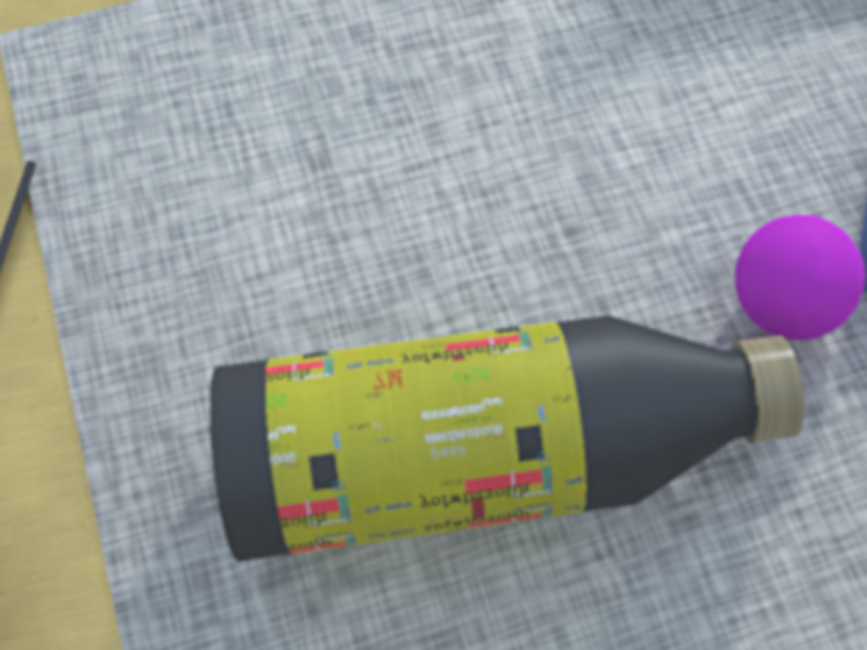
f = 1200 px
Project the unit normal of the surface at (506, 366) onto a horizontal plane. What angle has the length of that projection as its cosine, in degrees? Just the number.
75

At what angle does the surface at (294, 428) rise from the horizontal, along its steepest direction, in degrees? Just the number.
5

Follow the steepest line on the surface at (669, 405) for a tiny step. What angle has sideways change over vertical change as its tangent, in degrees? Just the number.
58

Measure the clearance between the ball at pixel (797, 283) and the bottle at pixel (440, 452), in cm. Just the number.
0.9

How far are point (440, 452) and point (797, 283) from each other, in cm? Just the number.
12.1

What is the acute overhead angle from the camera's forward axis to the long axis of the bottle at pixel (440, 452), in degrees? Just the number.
86

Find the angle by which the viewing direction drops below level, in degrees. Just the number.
65

